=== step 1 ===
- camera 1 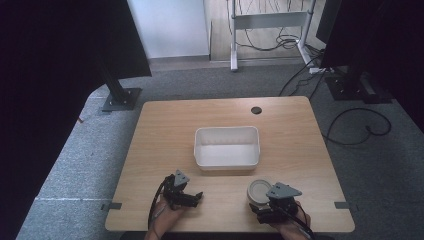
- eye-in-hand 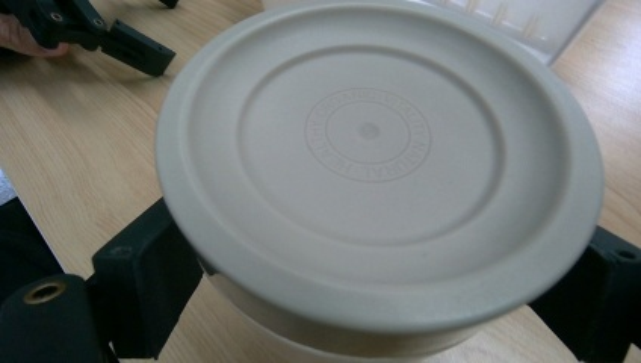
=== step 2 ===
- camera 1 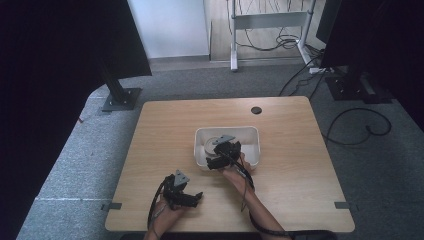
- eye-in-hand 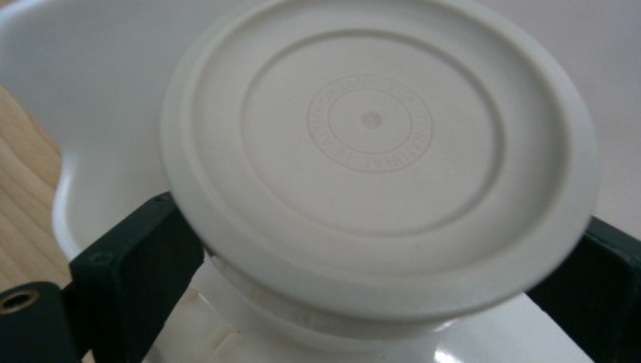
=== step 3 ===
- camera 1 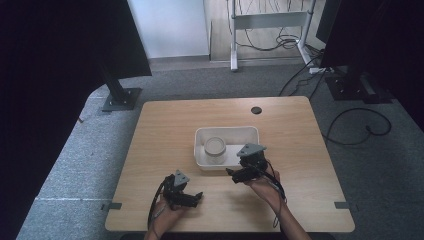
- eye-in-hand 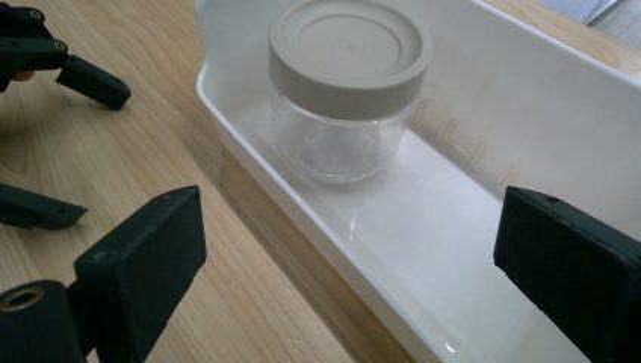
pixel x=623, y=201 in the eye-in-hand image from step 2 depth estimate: 117 mm.
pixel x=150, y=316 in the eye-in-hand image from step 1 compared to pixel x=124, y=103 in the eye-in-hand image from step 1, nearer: Pixel x=150, y=316 in the eye-in-hand image from step 1.
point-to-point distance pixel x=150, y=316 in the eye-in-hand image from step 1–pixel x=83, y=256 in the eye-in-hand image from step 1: 130 mm.
